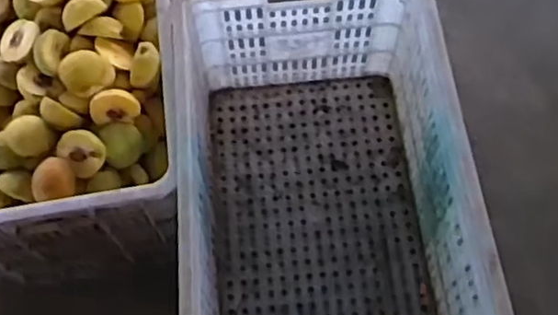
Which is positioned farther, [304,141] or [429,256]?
[304,141]

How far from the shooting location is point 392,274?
1.00 meters

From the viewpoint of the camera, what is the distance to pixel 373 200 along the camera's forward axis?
41.09 inches

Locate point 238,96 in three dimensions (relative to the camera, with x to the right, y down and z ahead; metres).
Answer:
(-0.069, -0.104, 1.129)

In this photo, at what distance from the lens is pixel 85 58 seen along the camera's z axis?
84.9cm

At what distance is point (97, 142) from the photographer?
81.7 cm

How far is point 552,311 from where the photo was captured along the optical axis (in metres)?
0.96

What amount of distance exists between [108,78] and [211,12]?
191 mm

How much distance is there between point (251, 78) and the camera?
1.11 m

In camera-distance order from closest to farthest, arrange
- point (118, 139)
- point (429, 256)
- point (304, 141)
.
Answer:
point (118, 139) < point (429, 256) < point (304, 141)

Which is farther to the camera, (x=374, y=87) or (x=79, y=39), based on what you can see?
(x=374, y=87)

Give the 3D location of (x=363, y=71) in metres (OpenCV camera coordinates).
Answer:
(0.142, -0.145, 1.119)

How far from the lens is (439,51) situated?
2.792ft

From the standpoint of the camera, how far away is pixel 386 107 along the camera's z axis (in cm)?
110.5

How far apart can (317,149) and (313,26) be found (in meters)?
0.20

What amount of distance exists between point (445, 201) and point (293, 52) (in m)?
0.36

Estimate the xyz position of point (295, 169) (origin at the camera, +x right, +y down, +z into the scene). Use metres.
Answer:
(0.026, 0.019, 1.074)

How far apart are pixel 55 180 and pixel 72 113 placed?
9.4 cm

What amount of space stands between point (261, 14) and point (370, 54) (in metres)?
0.21

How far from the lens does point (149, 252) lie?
0.99 metres

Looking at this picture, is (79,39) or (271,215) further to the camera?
(271,215)

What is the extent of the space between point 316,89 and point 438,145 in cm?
31.5

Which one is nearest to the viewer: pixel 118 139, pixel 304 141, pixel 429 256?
pixel 118 139
